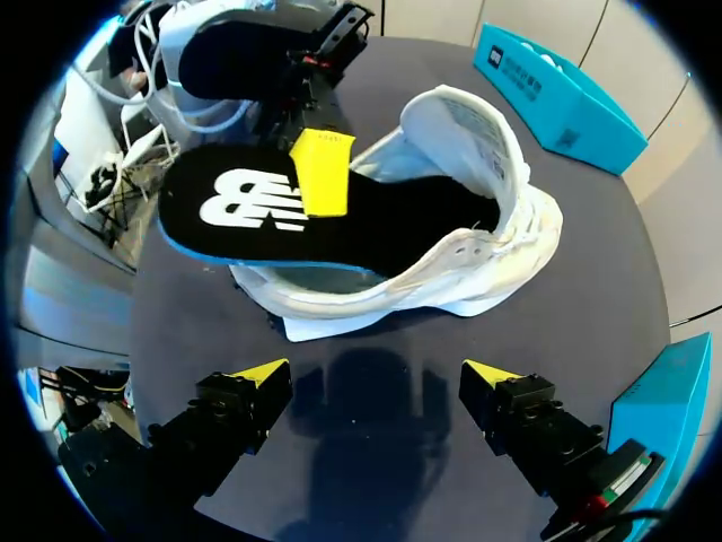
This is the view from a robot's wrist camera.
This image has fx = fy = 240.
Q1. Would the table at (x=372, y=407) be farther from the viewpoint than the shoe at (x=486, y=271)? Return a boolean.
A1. True

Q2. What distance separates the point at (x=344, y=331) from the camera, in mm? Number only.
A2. 192

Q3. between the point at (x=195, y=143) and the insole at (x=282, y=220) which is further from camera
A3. point at (x=195, y=143)

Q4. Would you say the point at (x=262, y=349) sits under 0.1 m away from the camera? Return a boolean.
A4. False

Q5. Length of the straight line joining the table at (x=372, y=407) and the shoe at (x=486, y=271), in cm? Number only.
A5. 13.9

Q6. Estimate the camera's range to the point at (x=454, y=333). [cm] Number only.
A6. 19.6

